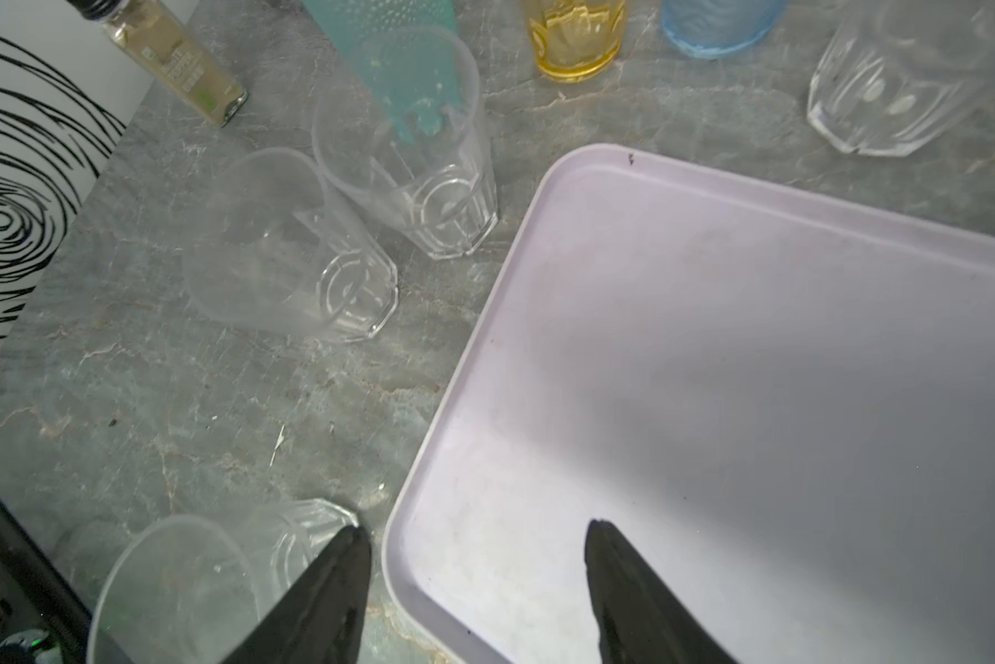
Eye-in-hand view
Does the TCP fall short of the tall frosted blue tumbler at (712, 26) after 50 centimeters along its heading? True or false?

False

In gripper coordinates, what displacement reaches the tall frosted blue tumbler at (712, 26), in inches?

5.3 right, 5.4 up and 8.2 forward

